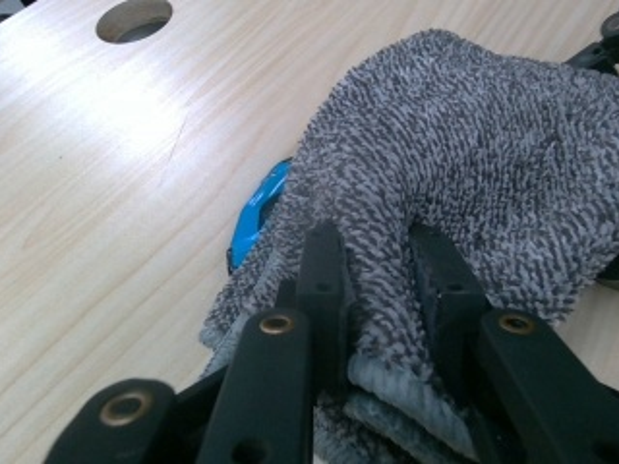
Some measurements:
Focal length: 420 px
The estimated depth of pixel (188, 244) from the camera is 0.178 meters.
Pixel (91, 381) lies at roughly 0.154 meters from the camera.
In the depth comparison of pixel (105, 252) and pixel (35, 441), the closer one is pixel (35, 441).
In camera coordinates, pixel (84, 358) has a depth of 0.159 meters.
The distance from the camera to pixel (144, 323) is 0.163 meters.
